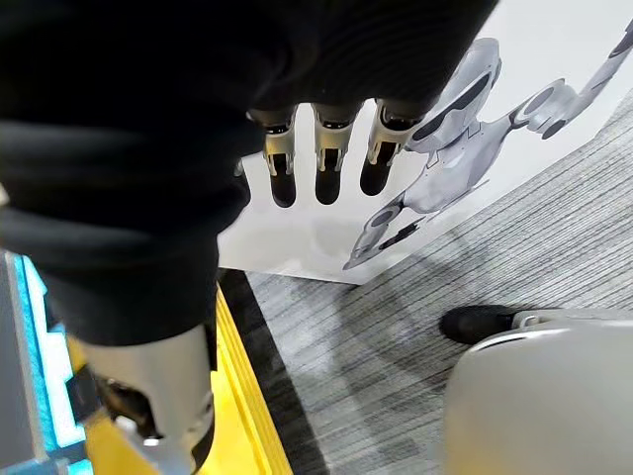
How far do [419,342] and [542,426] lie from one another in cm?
48.3

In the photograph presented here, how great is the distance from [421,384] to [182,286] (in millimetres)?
582

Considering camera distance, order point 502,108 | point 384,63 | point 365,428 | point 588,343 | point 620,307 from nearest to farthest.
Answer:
1. point 384,63
2. point 588,343
3. point 502,108
4. point 620,307
5. point 365,428

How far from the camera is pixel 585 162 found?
0.458 m

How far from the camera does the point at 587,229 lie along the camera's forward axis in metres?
0.450

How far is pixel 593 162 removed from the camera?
0.453 meters

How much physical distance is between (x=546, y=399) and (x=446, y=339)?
0.479 metres

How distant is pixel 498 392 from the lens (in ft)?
0.337

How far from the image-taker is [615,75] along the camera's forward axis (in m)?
0.269

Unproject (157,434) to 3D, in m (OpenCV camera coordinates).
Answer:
(-0.036, 0.045, 0.072)

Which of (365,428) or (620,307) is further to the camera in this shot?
(365,428)

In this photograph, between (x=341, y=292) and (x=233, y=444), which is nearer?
(x=233, y=444)

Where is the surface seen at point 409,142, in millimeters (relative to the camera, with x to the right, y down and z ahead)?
(72, -75, 204)

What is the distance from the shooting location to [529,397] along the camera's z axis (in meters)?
0.096

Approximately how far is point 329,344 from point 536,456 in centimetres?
55.1

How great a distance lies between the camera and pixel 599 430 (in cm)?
8.4

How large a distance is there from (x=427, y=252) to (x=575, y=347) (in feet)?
1.583

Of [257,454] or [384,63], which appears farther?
[257,454]

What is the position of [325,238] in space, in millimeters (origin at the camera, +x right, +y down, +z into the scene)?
(20, -12, 302)

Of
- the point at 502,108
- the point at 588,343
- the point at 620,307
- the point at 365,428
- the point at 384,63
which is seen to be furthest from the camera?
the point at 365,428

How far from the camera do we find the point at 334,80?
0.068 metres

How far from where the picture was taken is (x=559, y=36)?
174 millimetres

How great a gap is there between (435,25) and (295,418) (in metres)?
0.725
